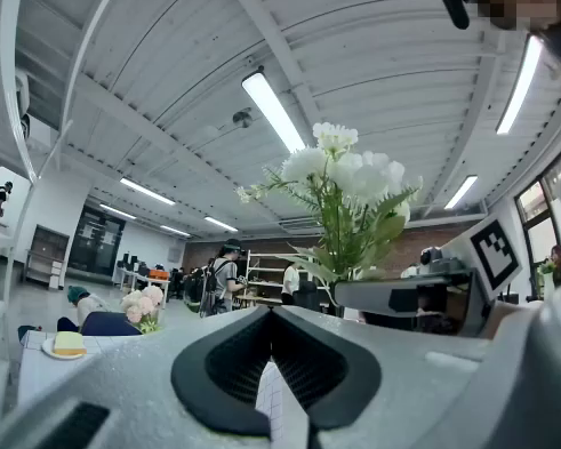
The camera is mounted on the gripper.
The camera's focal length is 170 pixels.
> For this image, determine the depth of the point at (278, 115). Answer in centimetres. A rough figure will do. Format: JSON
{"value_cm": 147}
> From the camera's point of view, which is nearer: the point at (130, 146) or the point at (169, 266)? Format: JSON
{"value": "point at (130, 146)"}
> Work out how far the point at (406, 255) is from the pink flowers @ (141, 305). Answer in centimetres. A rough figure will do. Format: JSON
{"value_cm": 500}
